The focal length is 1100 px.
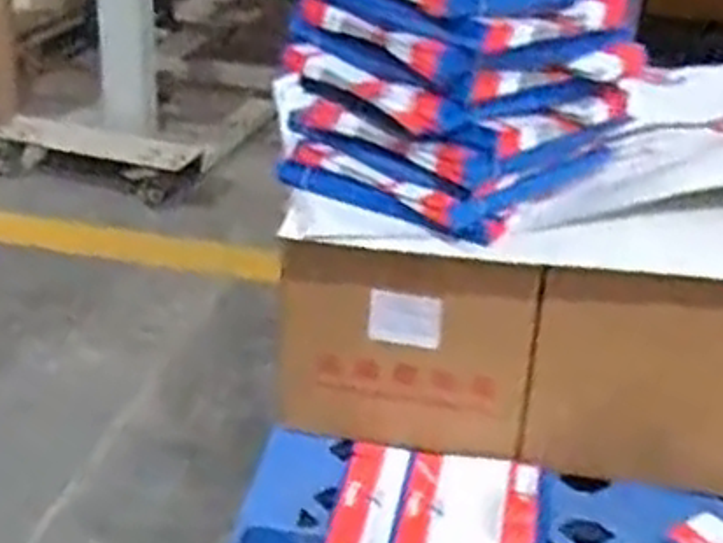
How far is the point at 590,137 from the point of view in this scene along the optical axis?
1.578 meters

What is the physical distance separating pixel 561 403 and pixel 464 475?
180 millimetres

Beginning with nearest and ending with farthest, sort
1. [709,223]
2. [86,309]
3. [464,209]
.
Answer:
1. [464,209]
2. [709,223]
3. [86,309]

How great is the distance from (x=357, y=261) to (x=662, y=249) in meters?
0.427

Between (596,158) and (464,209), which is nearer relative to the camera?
(464,209)

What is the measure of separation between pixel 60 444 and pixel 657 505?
4.259 ft

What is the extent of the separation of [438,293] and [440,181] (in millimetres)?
209

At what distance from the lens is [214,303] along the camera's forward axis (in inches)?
95.19

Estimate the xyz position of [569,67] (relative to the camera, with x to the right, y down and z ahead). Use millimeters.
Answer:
(272, -267, 1459)

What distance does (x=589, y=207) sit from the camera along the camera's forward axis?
159.3cm

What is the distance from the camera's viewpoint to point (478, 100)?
138.1 centimetres

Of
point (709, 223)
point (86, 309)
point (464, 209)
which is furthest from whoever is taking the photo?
point (86, 309)

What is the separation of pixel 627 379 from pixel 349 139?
0.534 m

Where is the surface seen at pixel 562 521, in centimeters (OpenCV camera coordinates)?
(28.9, 35.9, 158.5)

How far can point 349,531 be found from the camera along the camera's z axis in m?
1.555

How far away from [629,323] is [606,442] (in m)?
0.200

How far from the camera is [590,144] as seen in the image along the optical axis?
1587 millimetres

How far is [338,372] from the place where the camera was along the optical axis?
66.16 inches

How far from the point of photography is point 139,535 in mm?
1668

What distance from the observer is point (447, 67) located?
4.348ft

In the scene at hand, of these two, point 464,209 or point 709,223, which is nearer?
point 464,209

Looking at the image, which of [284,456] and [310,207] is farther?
[284,456]

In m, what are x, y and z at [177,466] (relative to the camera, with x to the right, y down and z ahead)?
(-0.301, 0.320, 1.784)
